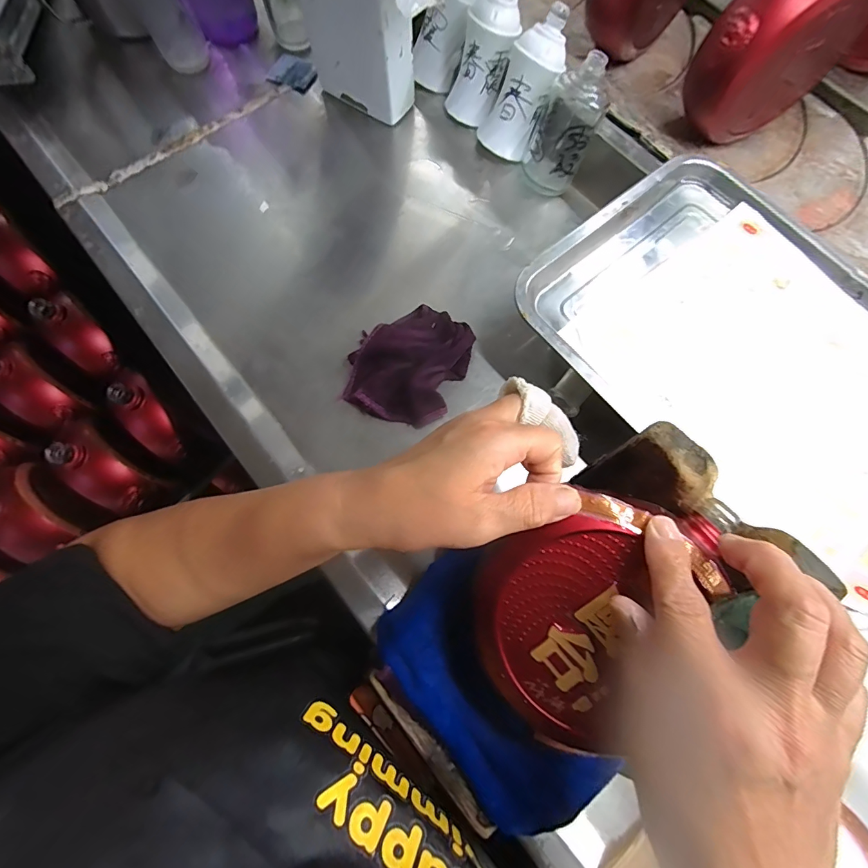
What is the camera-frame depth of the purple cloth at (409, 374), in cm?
36.9
